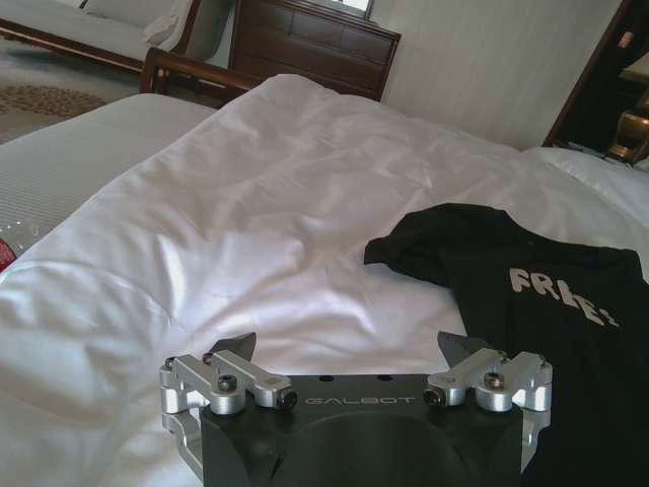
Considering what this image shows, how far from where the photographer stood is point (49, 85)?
2.56 metres

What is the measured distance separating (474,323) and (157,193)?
1.231 feet

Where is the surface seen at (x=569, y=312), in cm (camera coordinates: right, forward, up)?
(32.4, 52.9, -8.5)

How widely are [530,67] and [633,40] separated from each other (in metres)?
0.67

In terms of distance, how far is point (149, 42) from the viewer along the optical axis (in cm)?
265.7

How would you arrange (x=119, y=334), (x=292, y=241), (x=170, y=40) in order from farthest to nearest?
1. (x=170, y=40)
2. (x=292, y=241)
3. (x=119, y=334)

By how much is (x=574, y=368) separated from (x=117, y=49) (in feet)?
10.24

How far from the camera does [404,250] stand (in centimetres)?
50.3

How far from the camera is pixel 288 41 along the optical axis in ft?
9.22

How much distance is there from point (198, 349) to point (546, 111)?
386.5 cm

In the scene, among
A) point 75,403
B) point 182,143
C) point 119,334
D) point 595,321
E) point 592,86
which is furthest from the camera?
point 592,86

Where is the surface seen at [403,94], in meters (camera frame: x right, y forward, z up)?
(0.652, 3.388, 1.315)

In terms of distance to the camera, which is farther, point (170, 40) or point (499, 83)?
point (499, 83)

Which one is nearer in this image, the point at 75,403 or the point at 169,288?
the point at 75,403

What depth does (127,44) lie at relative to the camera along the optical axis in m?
2.62

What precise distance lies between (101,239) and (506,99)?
12.148 ft

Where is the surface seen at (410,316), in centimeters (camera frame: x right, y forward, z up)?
(8.9, 42.6, -7.1)

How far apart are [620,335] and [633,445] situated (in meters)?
0.21

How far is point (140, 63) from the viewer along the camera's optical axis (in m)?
2.66

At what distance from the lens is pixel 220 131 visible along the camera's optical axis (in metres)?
0.74

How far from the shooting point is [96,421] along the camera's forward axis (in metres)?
0.26

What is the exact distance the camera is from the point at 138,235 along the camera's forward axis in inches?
14.41

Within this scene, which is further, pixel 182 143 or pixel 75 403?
pixel 182 143
